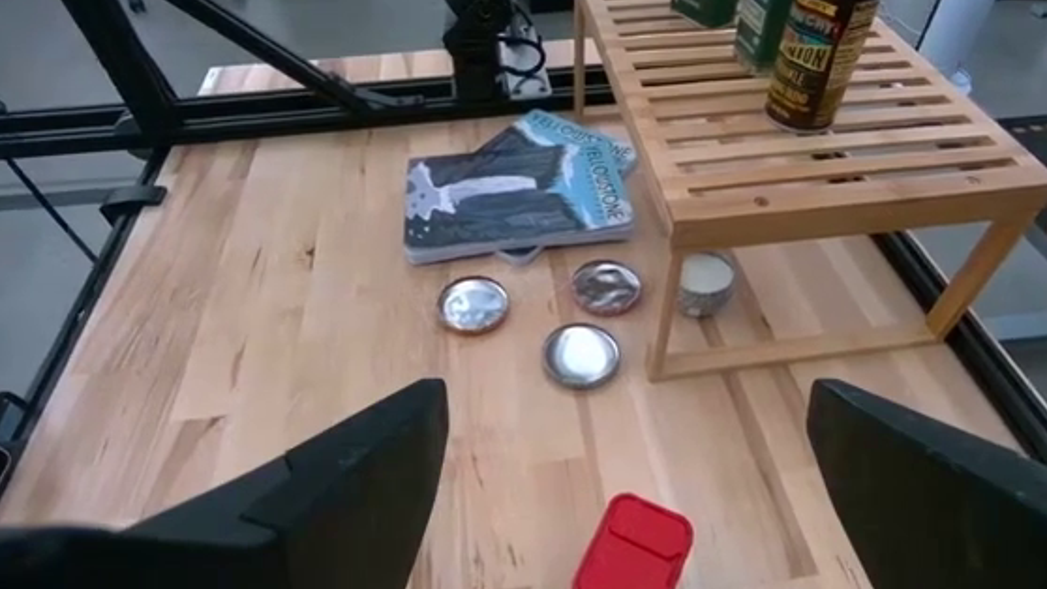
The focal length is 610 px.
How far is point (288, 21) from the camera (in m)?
2.55
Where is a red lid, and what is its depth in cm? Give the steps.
Position in the image: (625, 580)
Edge pixels: (589, 547), (676, 583)
Span in pixels = sqrt((676 - 589)**2 + (583 - 547)**2) = 94 px
Actual span ~ 4.7 cm
Depth = focal length * actual span / span in pixels = 610 * 4.7 / 94 = 30.5 cm
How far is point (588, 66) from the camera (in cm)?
78.4
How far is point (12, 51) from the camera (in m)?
2.37
